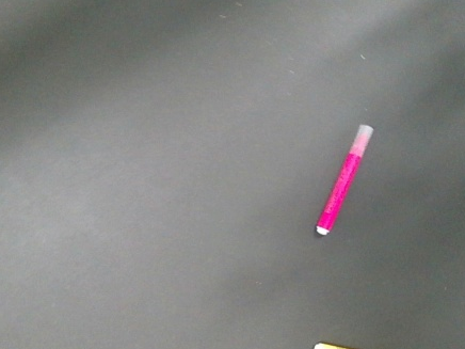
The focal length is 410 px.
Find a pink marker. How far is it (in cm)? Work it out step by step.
Location: (349, 169)
Endpoints: (320, 234), (368, 126)
Apparent size = sqrt((368 - 320)^2 + (234 - 126)^2) = 118 px
True size: about 13.7 cm
Depth = focal length * true size / apparent size = 410 * 13.7 / 118 = 47.6 cm
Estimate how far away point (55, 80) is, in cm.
45.4
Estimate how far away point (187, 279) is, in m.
0.485
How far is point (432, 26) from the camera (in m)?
0.473
